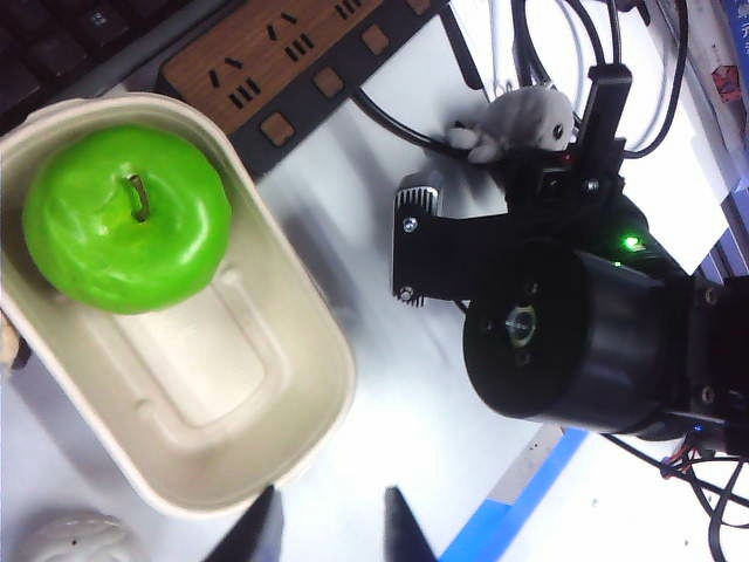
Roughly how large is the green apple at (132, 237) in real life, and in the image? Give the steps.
Real span ≈ 7.3 cm
Opposite edges: (97, 132), (156, 309)
Span in the image = √((156 - 97)² + (309 - 132)²) = 187 px
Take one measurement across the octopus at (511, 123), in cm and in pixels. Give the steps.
Real span ≈ 7.9 cm
Opposite edges: (448, 135), (572, 113)
Span in the image = √((572 - 448)² + (135 - 113)²) = 126 px
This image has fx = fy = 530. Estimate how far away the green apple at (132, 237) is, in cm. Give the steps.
Depth = focal length × real span / span in the image = 530 × 7.3 / 187 = 20.7 cm
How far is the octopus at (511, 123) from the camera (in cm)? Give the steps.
Depth = focal length × real span / span in the image = 530 × 7.9 / 126 = 33.2 cm
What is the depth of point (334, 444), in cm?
32.0
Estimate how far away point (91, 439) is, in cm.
25.7
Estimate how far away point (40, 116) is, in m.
0.213
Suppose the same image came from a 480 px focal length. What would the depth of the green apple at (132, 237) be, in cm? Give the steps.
Depth = focal length × real span / span in the image = 480 × 7.3 / 187 = 18.7 cm
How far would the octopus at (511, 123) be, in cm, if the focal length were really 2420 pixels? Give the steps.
Depth = focal length × real span / span in the image = 2420 × 7.9 / 126 = 151.7 cm
